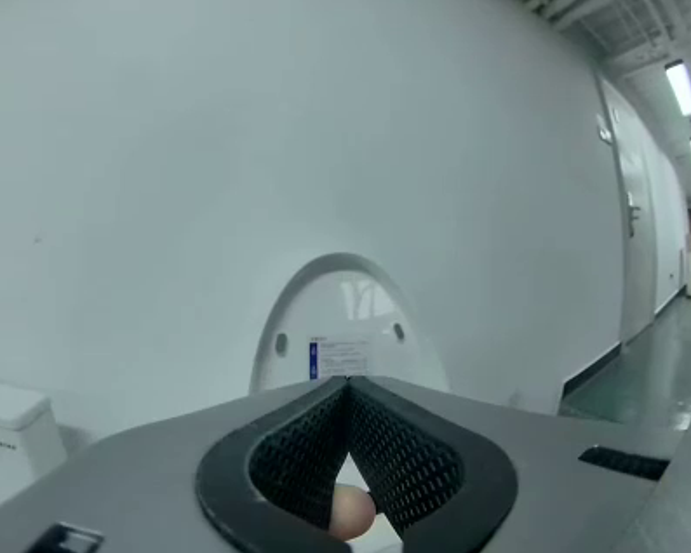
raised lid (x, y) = (343, 327)
